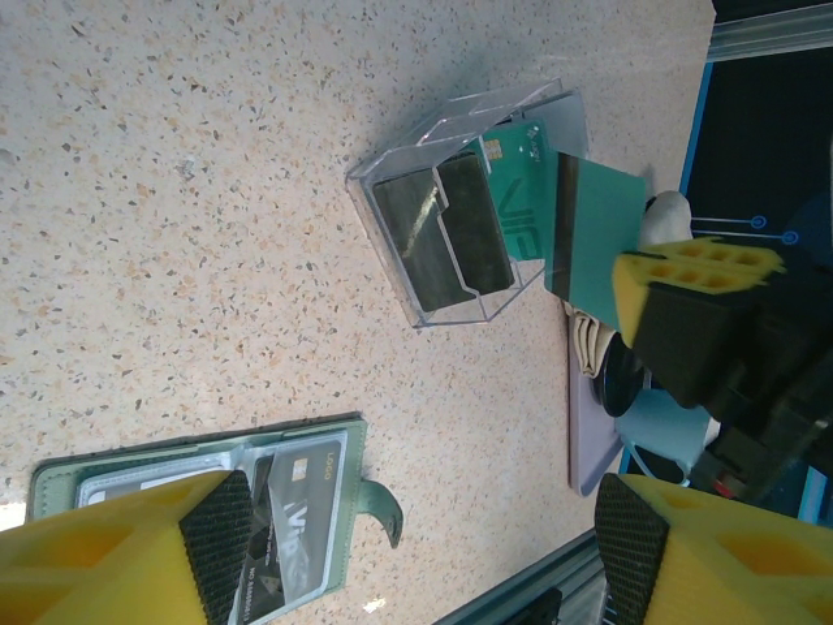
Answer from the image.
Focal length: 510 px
Tearing strips off a print of this image starting at its top, which of the teal card at column 599, row 235 or the dark card at column 293, row 521 is torn away first?
Answer:
the teal card
Which side of the teal card at column 599, row 235 do I put my fingers on to slide it closer to the gripper, right or left, in the camera view?
Answer:
right
If a sheet were pulled sideways across the picture so it covered the dark card at column 293, row 521 before the teal card at column 599, row 235, which side would it come from, right or left?
Answer:
left
